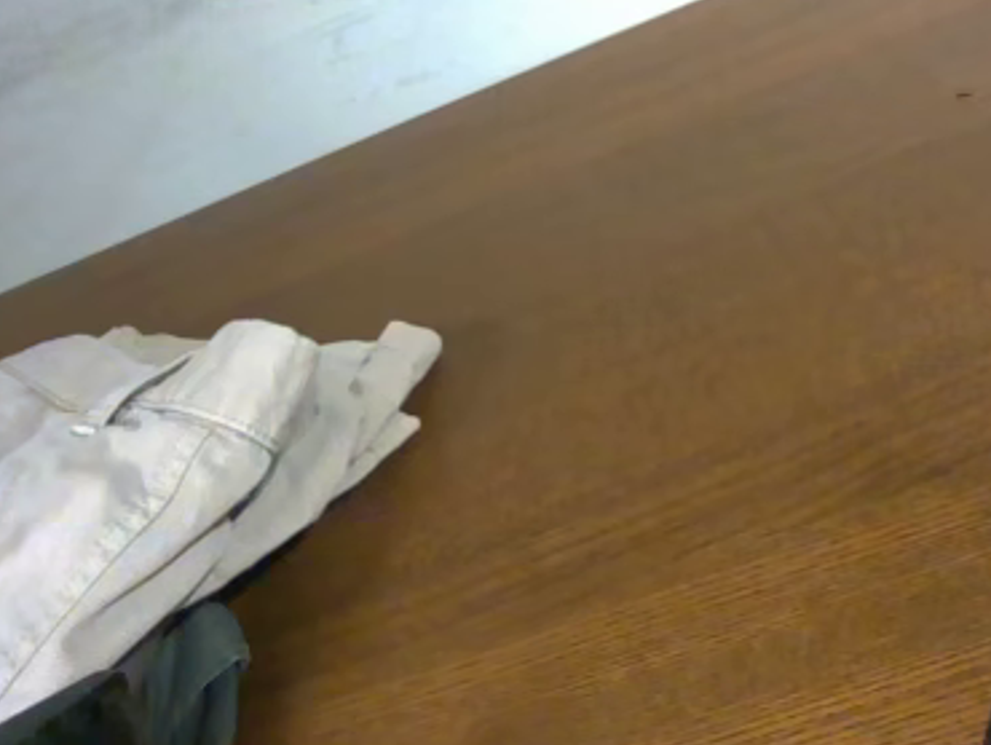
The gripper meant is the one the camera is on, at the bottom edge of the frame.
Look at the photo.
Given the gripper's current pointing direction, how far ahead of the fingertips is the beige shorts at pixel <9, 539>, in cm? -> 13.2
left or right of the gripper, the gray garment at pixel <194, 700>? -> left
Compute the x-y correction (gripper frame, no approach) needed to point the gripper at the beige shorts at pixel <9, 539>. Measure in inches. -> left by 6.3; down by 2.7
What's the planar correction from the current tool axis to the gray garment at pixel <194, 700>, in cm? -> left by 11.6; down by 12.5
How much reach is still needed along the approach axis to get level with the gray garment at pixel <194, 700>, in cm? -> 12.7
